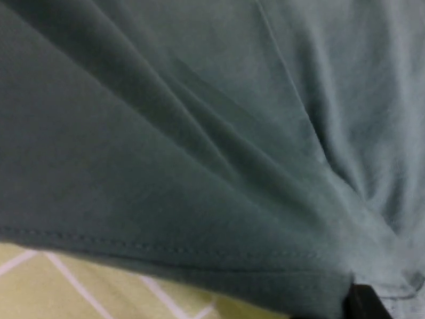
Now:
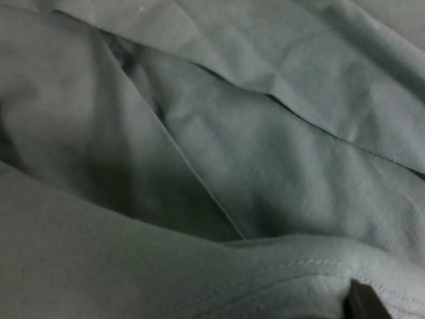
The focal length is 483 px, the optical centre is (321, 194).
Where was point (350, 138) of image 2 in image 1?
out of view
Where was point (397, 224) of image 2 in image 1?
[407, 45]
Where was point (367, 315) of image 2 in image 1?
on the gripper
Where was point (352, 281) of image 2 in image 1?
on the gripper
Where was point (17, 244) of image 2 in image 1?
out of view
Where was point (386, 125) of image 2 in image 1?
out of view
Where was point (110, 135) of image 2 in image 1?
out of view
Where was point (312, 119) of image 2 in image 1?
out of view
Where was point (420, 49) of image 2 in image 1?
out of view
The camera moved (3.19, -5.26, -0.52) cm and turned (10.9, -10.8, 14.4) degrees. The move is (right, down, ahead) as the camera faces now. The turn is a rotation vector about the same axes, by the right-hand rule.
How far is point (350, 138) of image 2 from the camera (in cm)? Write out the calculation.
In image 1: out of view, so can't triangulate
Depth: about 21.7 cm
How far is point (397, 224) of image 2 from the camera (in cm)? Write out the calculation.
In image 1: (407, 45)
Lens distortion: small
With the camera's turn undone = (407, 45) rotated by (-10.9, 10.8, -14.4) degrees = (469, 108)
Shift in y = 108 - 224 = -116 px
Pixels from centre = 108 - 194 = -86 px
Depth = (focal length * move down - pixels from centre * move ahead) / shift = (483 * (-5.26) - (-86) * (-0.52)) / (-116) = (-2540.58 - 44.72) / (-116) = -2585.3 / (-116) = 22.3 cm
